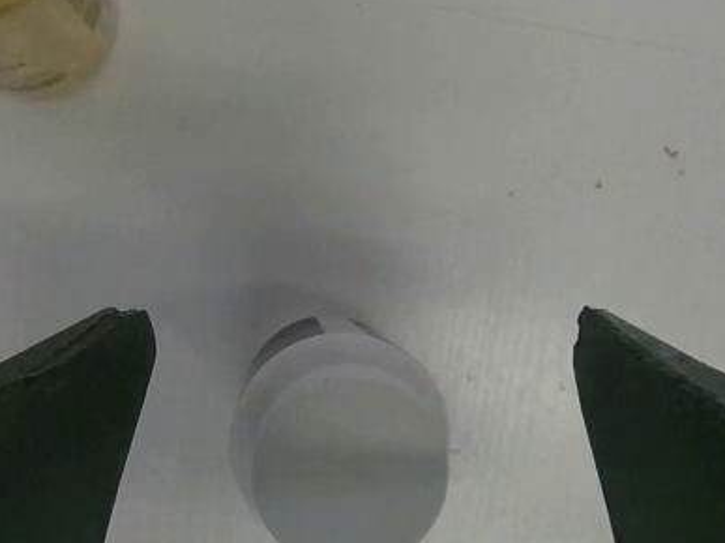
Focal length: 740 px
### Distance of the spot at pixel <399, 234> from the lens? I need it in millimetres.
234

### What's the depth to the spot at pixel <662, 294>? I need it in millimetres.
245

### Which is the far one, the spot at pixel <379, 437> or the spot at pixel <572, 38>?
spot at pixel <572, 38>

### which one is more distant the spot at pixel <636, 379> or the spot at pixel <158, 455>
spot at pixel <158, 455>

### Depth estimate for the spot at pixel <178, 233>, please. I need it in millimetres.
226

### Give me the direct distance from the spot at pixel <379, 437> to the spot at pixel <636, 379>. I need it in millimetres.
51

